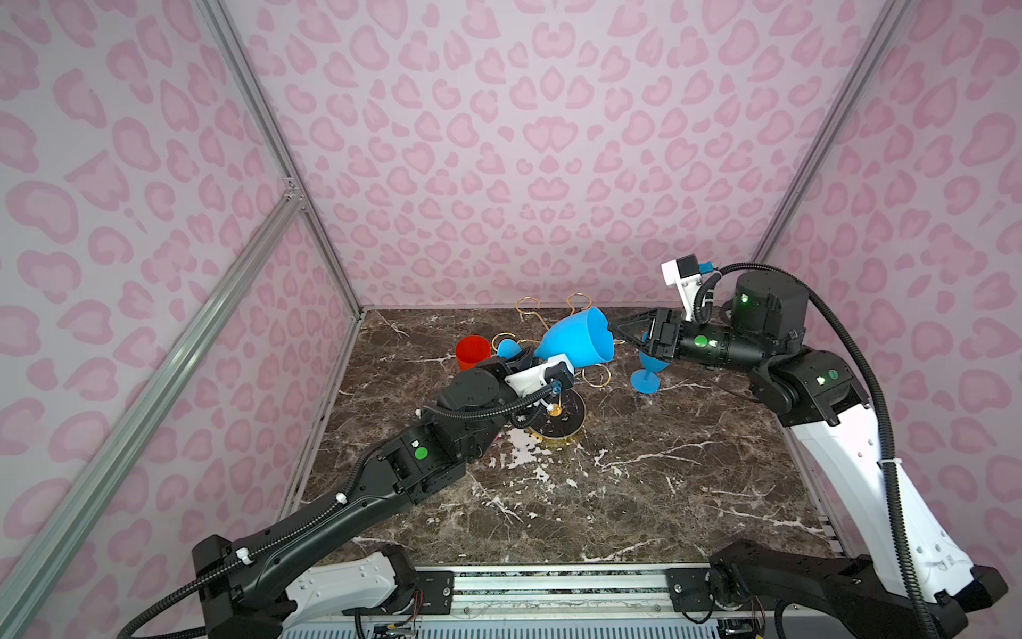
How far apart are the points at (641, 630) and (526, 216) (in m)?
0.925
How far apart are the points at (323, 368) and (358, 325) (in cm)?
18.1
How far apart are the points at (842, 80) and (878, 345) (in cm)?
53.5
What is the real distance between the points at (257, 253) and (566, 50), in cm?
72.2
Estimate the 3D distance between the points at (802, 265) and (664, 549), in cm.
75.2
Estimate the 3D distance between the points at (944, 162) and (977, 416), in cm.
41.7
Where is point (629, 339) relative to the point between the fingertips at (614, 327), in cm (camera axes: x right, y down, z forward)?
1.1, 1.8, -4.7
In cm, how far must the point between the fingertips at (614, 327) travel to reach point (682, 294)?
10.7
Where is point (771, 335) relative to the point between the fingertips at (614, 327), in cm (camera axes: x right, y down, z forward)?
14.1, 1.4, -15.1
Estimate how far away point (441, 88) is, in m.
0.819
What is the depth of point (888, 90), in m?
0.744
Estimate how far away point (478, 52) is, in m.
0.776
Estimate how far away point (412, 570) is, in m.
0.667
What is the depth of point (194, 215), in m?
0.685
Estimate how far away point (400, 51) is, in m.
0.767
